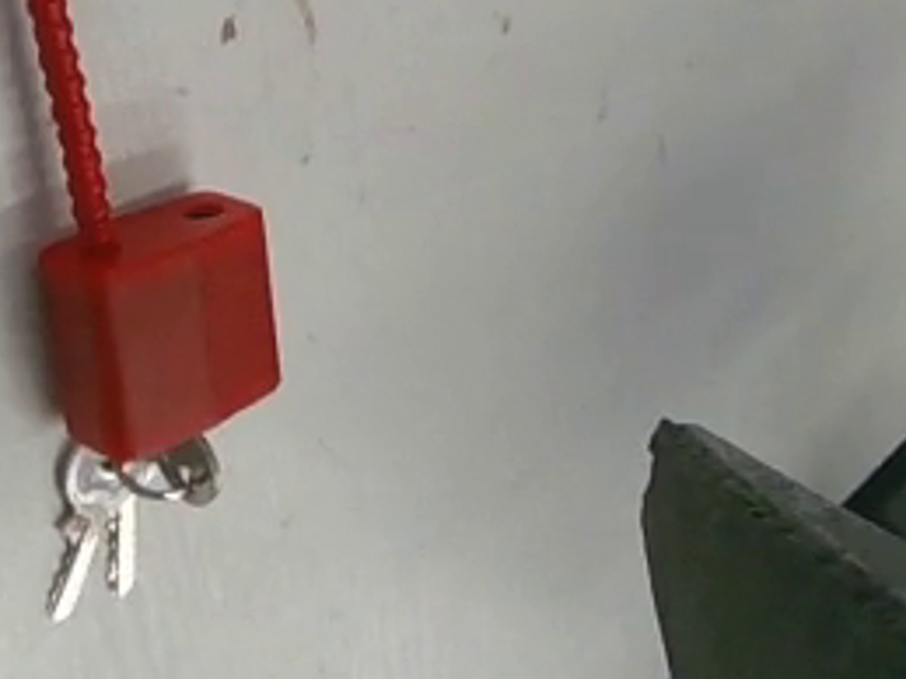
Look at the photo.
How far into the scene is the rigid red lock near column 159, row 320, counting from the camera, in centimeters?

19.7 centimeters

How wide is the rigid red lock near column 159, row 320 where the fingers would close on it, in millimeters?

34 millimeters

